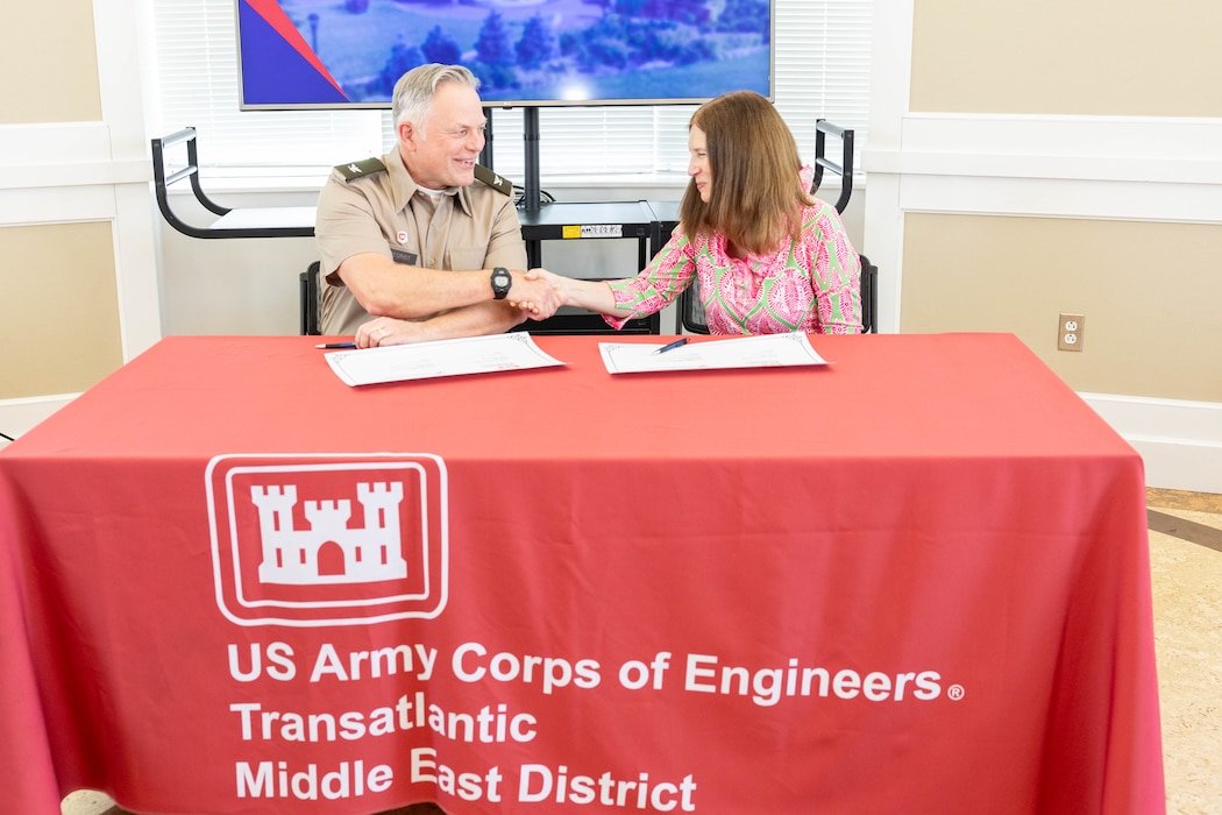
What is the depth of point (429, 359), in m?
1.874
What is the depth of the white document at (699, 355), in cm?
189.6
